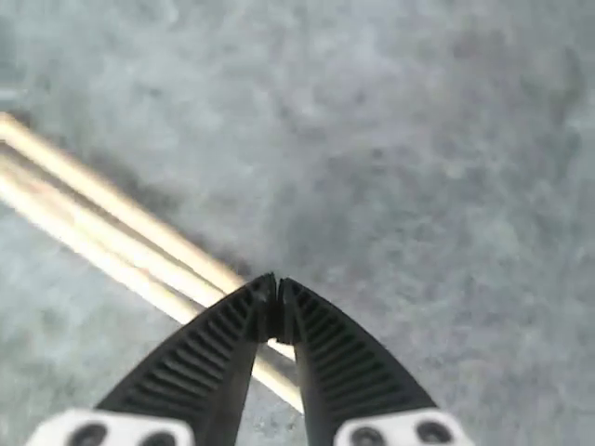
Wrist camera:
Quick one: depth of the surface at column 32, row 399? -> Approx. 14.5 cm.
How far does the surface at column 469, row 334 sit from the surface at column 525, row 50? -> Approx. 7.7 cm.
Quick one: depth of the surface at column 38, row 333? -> Approx. 13.8 cm.
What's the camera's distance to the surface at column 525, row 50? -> Approx. 10.3 cm.
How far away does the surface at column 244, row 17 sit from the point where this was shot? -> Approx. 10.7 cm.
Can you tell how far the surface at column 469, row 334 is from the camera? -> Approx. 12.2 cm.
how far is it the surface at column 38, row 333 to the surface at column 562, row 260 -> Approx. 16.2 cm.
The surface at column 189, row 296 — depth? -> Approx. 12.3 cm.
